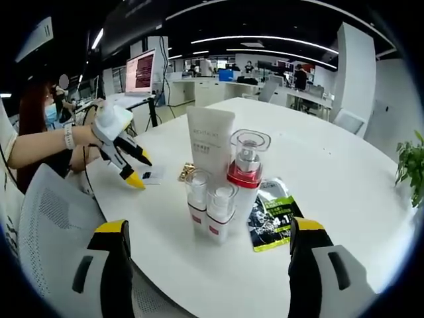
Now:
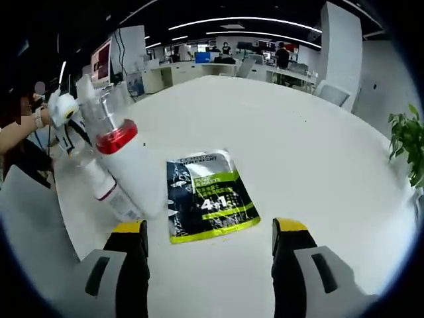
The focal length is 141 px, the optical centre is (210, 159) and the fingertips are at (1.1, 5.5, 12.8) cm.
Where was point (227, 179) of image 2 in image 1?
[286, 202]
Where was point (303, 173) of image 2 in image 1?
[331, 198]
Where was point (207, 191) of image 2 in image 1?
[274, 211]
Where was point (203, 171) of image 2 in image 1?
[268, 195]
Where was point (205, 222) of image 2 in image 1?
[277, 235]
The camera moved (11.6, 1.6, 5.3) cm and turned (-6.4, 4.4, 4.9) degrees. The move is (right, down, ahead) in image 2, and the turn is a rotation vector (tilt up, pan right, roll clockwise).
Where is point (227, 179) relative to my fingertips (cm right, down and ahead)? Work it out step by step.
In image 1: (286, 202)
Lens distortion: too large to triangulate
Depth ~ 21.4 cm
Right of the camera = (x - centre x) * depth / focal length = (227 - 210) * 21.4 / 141 = 2.6 cm
Down from the camera = (y - centre y) * depth / focal length = (179 - 159) * 21.4 / 141 = 3.0 cm
Offset = (right, down, depth) - fingertips = (2.6, 3.0, 21.4) - (1.1, 5.5, 12.8) = (1.5, -2.5, 8.6) cm
Between the fingers? no
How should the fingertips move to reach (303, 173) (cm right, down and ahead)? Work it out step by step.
In image 1: (331, 198)
Lens distortion: too large to triangulate
Depth ~ 21.8 cm
Right of the camera ~ 17.2 cm
Down from the camera ~ 2.5 cm
Offset = (right, down, depth) - fingertips = (17.2, 2.5, 21.8) - (1.1, 5.5, 12.8) = (16.1, -3.0, 9.0) cm
Between the fingers? no
